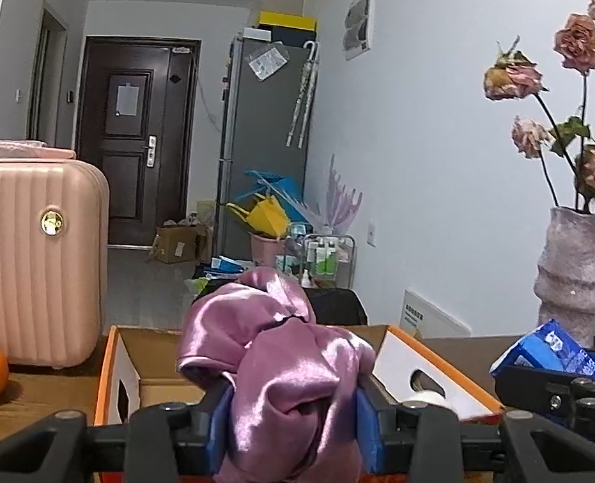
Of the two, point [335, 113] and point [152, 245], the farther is point [152, 245].
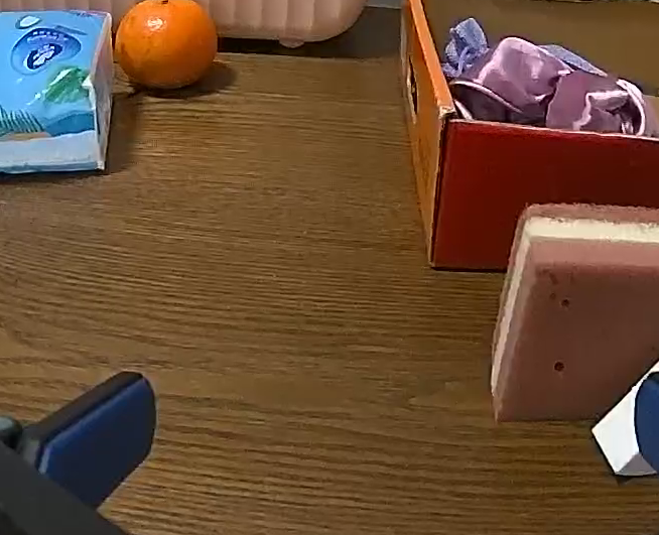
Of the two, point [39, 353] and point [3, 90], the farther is point [3, 90].
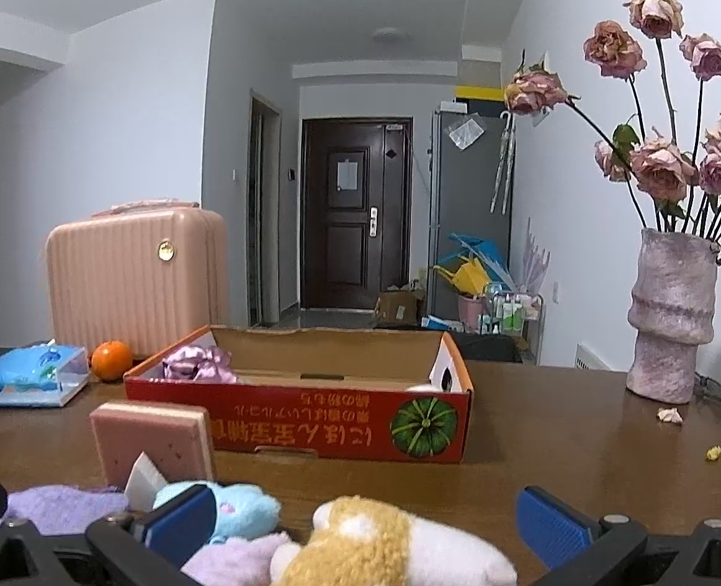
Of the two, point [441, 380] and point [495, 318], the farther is point [495, 318].
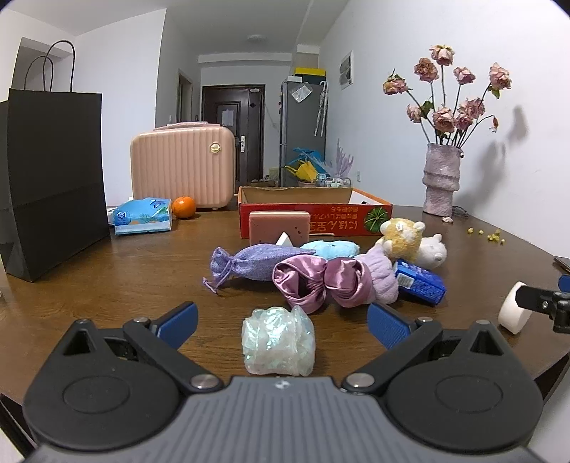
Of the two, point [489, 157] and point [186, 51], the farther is point [186, 51].
